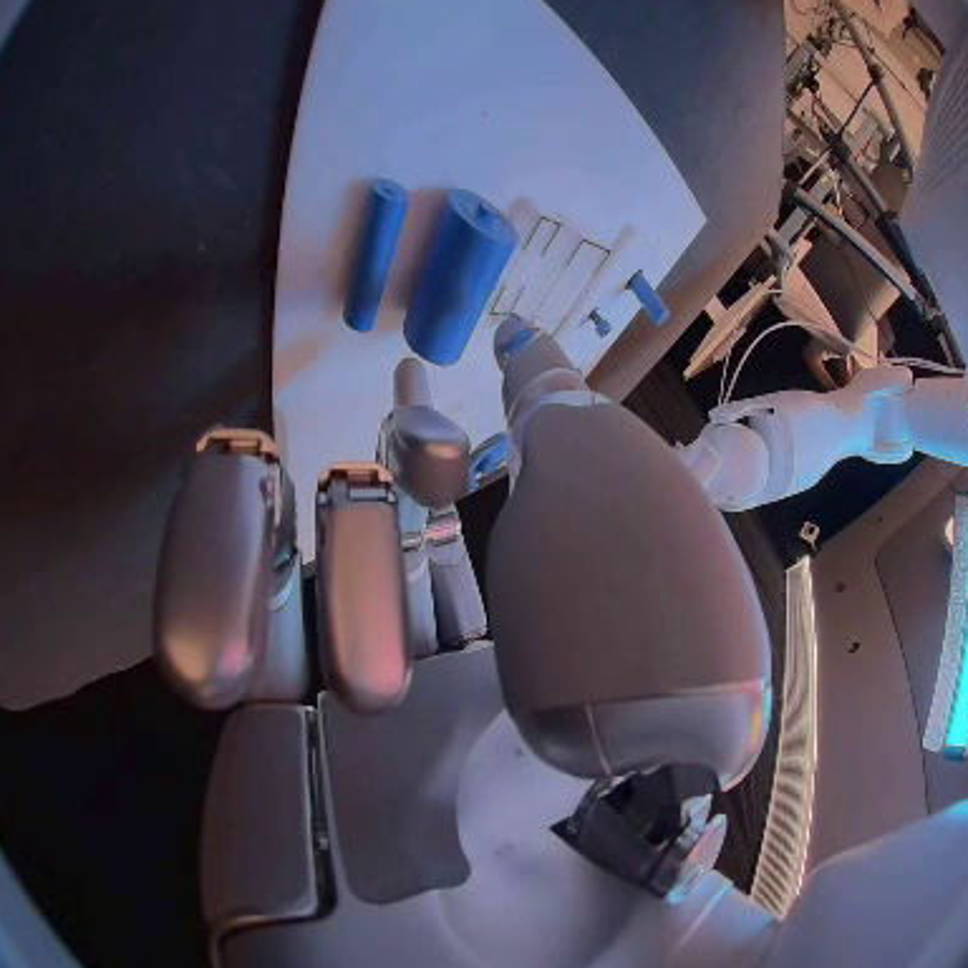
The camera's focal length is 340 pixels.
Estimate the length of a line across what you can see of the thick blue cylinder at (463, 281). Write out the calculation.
Physical size ≈ 2.9 cm
Edge pixels: (424, 268), (494, 292)
Apparent size = √((494 - 424)² + (292 - 268)²) = 74 px
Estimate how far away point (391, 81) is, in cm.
7.8
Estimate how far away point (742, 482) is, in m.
0.34
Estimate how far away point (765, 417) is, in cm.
35.9
